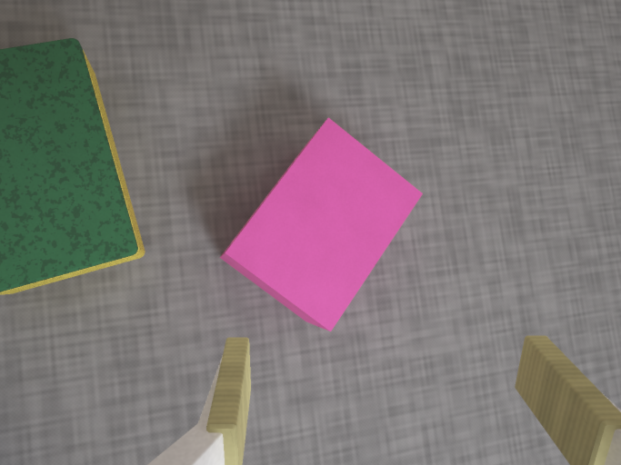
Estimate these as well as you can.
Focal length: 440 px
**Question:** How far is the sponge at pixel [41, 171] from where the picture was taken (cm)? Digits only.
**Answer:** 18.0

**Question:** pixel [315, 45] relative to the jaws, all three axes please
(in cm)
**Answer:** 0.6 left / 7.6 up / 18.2 forward

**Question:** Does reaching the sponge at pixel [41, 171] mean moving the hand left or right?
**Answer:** left

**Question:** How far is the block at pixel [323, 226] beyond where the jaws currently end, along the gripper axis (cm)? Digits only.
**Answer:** 9.5

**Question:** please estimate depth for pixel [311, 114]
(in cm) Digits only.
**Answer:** 24.2

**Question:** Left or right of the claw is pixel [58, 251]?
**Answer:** left

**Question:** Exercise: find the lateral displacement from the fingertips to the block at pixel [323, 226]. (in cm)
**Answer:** 0.7 left

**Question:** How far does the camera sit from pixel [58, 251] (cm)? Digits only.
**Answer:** 17.8

